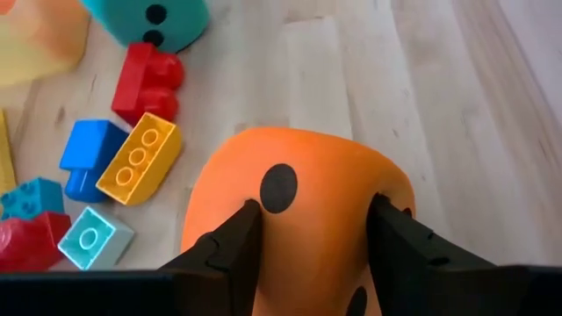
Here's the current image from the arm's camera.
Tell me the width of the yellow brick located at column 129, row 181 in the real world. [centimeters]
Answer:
3.4 cm
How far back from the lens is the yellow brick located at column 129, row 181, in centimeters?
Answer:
19.1 cm
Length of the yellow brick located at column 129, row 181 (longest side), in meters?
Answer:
0.063 m
